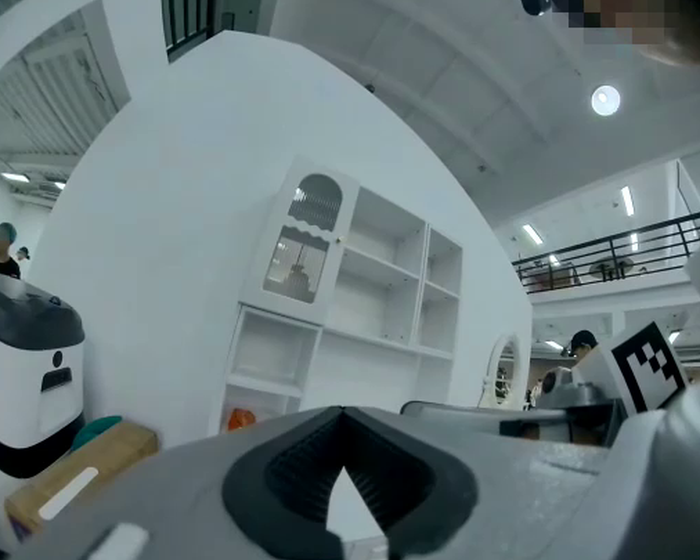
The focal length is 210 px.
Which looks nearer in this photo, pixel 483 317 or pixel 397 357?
pixel 397 357

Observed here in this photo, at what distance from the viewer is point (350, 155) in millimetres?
1213

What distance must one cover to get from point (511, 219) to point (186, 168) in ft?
19.880

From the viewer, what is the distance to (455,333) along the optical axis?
3.139 feet

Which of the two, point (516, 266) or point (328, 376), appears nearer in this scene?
point (328, 376)

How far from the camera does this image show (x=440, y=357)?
886mm

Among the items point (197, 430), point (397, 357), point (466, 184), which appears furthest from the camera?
point (466, 184)

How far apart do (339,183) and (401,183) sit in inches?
27.47

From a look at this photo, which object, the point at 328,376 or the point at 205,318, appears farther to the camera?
the point at 328,376

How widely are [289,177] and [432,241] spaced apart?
788 millimetres

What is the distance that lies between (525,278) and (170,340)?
5564 mm

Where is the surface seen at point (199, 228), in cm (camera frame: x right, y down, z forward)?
(-64.5, -23.8, 78.1)

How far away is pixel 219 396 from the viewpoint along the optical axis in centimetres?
51.6

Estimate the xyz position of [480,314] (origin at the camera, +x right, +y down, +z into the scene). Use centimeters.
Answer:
(100.3, 24.5, 145.0)

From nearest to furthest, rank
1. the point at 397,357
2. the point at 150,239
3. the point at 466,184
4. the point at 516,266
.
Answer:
the point at 150,239 < the point at 397,357 < the point at 516,266 < the point at 466,184

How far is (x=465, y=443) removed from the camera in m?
0.060

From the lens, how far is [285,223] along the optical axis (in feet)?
2.300

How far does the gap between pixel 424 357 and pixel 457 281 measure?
17.98 inches

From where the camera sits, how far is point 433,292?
101.5cm

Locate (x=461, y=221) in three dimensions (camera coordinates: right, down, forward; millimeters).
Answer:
(886, -476, 1566)

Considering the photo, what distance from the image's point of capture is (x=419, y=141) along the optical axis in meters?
1.594

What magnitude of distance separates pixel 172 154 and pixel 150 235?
0.458 m

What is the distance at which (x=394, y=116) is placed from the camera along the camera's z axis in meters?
1.541
